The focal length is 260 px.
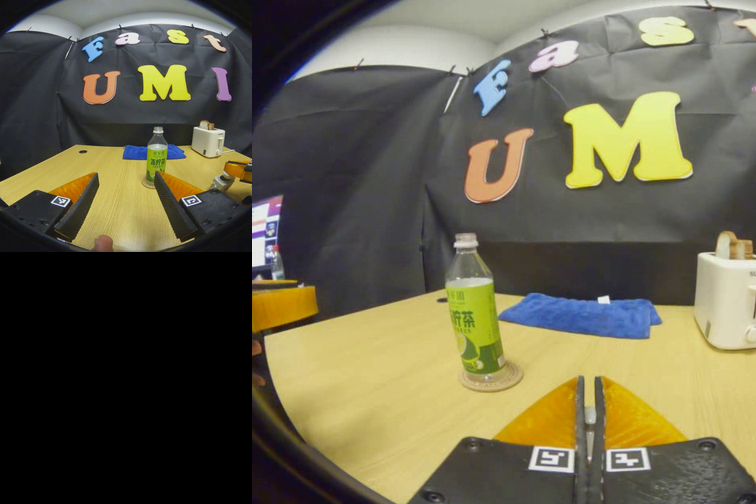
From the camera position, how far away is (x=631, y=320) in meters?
0.468

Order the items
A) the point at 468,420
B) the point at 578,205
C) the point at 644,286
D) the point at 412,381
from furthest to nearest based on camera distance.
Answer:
the point at 578,205 > the point at 644,286 > the point at 412,381 > the point at 468,420

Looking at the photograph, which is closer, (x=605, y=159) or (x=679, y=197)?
(x=679, y=197)

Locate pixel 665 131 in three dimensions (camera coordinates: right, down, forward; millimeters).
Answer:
(389, -391, 545)

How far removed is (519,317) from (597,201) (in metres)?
0.417

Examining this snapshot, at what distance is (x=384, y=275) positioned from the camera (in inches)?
45.16

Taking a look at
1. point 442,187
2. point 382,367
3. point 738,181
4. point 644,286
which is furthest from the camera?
point 442,187

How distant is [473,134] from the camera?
1121mm

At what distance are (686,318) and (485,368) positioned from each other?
44.5 centimetres

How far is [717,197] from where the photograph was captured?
0.460m

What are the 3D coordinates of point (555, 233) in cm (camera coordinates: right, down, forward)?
(15.6, -6.4, 79.3)

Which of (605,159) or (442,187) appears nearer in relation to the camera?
(605,159)

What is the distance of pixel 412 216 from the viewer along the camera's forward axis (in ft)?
4.110

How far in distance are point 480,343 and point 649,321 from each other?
0.360 m

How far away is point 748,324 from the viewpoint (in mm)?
253

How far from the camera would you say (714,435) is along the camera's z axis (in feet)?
0.387

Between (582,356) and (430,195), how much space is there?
1168 mm

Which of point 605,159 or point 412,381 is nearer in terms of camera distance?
point 412,381

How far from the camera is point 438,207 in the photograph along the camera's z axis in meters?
1.227

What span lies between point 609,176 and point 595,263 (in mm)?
290

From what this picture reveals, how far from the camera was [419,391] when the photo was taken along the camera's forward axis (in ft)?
0.958

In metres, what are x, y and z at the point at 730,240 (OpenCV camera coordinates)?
(0.415, -0.044, 0.360)

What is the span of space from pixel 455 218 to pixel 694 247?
927 mm
